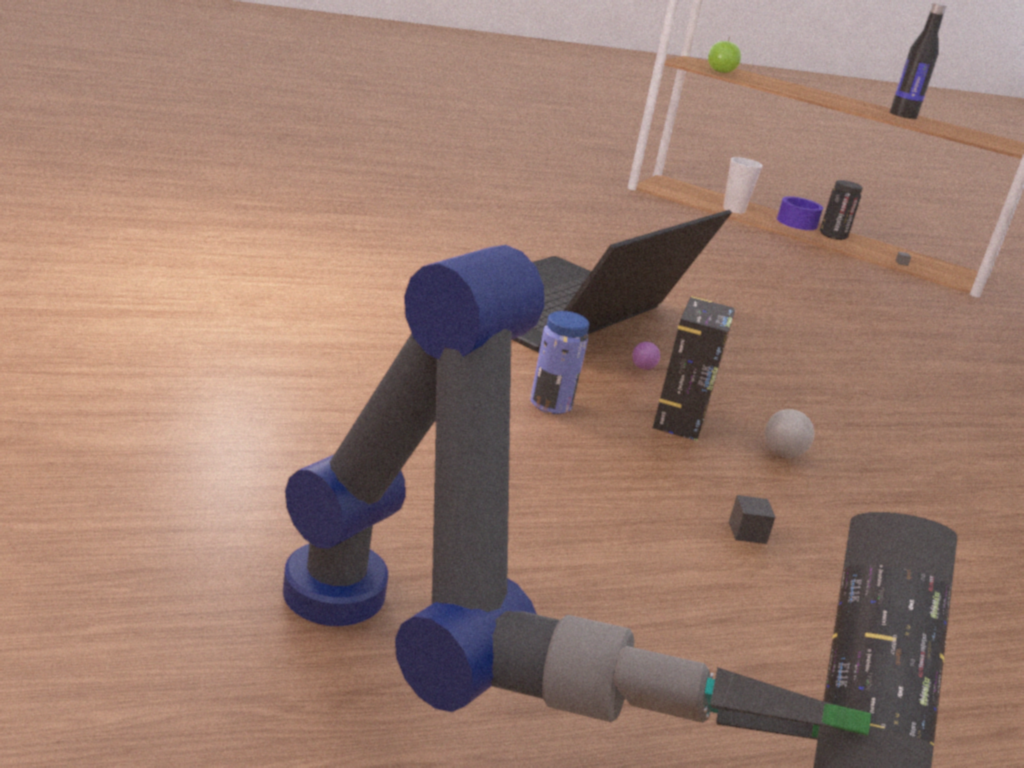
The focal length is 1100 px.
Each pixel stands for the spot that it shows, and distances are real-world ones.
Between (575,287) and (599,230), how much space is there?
0.384 meters

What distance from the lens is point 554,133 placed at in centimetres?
294.9

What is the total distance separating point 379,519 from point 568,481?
381 mm

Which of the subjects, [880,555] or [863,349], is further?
[863,349]

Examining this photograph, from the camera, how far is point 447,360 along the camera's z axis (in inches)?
33.55

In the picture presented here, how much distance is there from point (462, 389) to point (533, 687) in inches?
9.01

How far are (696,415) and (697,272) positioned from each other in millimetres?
701

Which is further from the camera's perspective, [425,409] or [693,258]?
[693,258]

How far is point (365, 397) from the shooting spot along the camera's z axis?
1470mm

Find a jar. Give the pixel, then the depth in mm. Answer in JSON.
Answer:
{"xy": [559, 362], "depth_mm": 1475}

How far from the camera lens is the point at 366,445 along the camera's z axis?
0.961 metres

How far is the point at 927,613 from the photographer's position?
29.93 inches

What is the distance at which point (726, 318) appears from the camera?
148.1 centimetres

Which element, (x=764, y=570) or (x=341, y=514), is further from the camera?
(x=764, y=570)

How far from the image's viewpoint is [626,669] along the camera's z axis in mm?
764

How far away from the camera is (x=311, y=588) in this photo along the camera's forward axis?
1.045 meters

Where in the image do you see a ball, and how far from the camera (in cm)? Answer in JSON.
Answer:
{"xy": [789, 433], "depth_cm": 147.9}

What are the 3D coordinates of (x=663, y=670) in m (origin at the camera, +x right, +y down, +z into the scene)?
(0.105, 0.198, 0.758)

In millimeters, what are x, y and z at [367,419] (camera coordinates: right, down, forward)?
(-126, 31, 954)
